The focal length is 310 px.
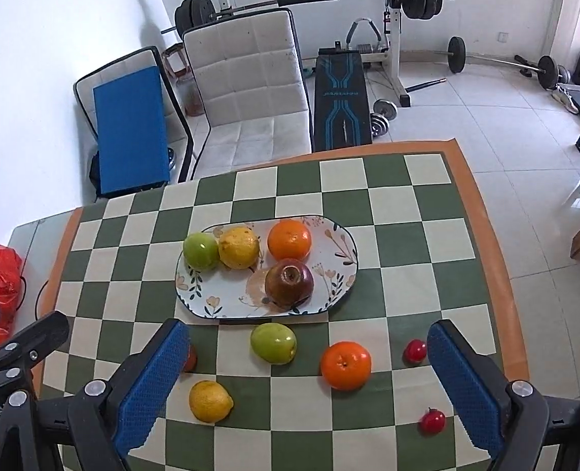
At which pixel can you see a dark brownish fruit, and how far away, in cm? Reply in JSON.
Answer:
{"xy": [289, 282], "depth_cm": 39.2}

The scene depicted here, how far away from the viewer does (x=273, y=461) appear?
330 mm

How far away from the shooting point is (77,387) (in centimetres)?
41.8

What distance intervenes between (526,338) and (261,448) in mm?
1151

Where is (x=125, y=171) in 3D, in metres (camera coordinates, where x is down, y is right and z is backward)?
(-0.232, -0.605, -1.022)

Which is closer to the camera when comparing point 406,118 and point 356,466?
point 356,466

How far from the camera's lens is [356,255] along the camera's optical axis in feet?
1.42

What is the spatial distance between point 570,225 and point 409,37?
170.0 centimetres

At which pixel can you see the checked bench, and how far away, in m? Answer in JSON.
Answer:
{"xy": [411, 205], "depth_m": 0.494}

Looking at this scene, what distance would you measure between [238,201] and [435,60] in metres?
2.30

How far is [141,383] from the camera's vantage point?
0.08 meters

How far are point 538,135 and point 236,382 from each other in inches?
84.01

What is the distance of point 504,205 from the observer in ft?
4.13

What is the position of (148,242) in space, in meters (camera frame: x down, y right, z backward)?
(0.014, -0.269, -0.551)

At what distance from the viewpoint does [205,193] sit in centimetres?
58.7

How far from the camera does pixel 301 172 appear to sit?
0.57 m

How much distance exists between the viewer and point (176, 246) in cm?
53.4

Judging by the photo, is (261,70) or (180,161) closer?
(261,70)
